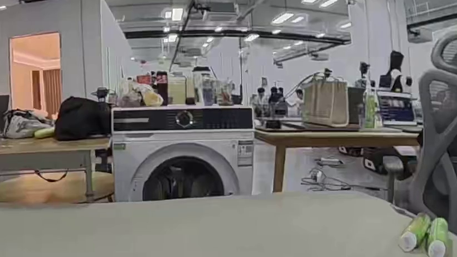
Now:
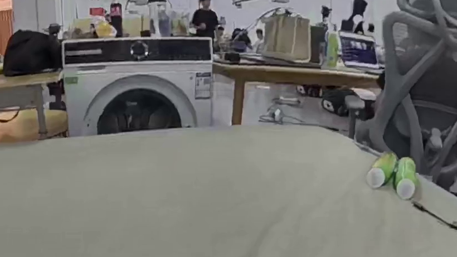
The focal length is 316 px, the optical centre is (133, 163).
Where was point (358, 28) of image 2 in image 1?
[395, 83]
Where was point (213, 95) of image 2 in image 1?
[255, 161]
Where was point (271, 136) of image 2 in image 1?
[308, 204]
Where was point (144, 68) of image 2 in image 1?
[189, 137]
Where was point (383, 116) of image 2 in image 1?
[421, 176]
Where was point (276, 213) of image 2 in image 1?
out of view
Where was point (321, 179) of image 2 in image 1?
[355, 245]
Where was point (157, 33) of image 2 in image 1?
[201, 102]
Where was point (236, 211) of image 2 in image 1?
out of view
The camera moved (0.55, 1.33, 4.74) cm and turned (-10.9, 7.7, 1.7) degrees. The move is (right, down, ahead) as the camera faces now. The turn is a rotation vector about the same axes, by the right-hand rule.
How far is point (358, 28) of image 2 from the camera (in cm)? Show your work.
Same point in image 1: (395, 83)
Lens distortion: too large to triangulate
Depth by eye ≈ 297.5 cm
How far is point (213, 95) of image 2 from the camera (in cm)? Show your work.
Same point in image 1: (255, 161)
Lens distortion: too large to triangulate
Depth by eye ≈ 124.4 cm
